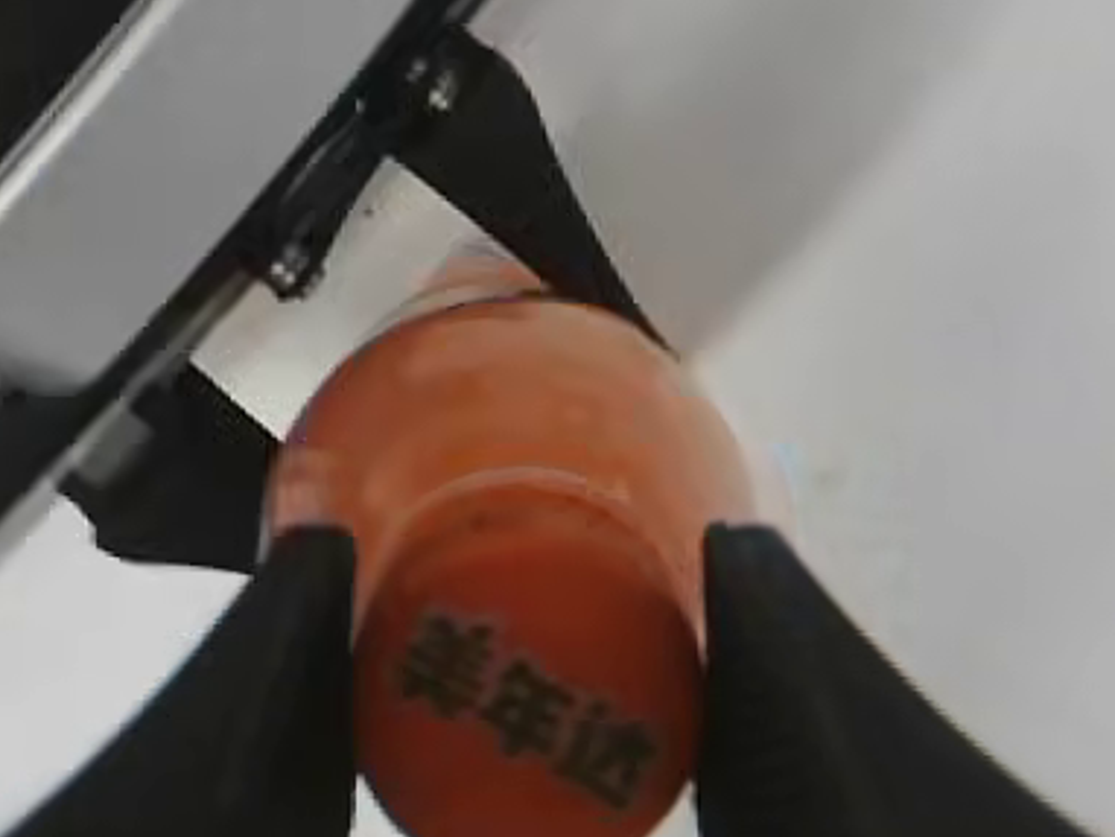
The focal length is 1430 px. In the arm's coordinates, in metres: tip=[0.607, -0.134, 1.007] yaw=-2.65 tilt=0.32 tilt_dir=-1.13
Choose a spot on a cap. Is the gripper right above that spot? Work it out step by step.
Cap: at (523, 701)
Spot straight below the gripper: (532, 643)
Offset right in the image ≈ -0.001 m
Offset up in the image ≈ -0.002 m
Image right, in the arm's axes = (cos(yaw), sin(yaw)) = (cos(-2.65), sin(-2.65)) = (-0.882, -0.472)
Image up, in the arm's axes = (-sin(yaw), cos(yaw)) = (0.472, -0.882)
Move = offset right * image right + offset up * image up = -0.001 * (-0.882, -0.472) + (-0.002) * (0.472, -0.882) = (0.000, 0.002) m
Goal = tip + move = (0.607, -0.134) + (0.000, 0.002) = (0.607, -0.132) m
Distance to move = sqrt(0.000^2 + 0.002^2) = 0.002 m
Lined up (within 0.02 m)? 0.002 < 0.02, so yes
